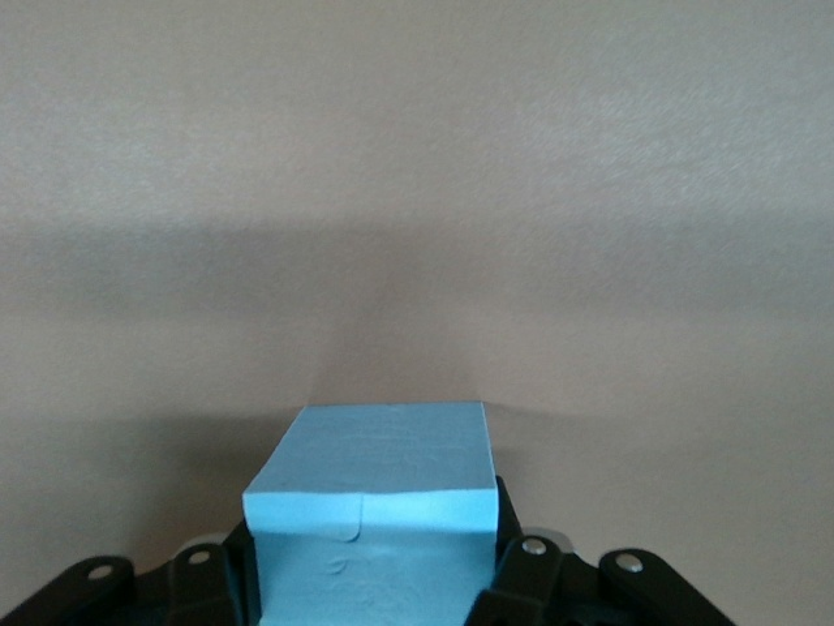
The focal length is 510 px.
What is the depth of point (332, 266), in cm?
16.1
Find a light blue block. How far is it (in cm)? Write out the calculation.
Location: (372, 505)
Edge pixels: (245, 514), (497, 514)
Size in pixels = 497 - 245 = 252 px
Real size: about 5.8 cm
Distance from the camera = focal length * real size / size in pixels = 510 * 5.8 / 252 = 11.7 cm
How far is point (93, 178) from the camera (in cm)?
15.8
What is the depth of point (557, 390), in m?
0.166
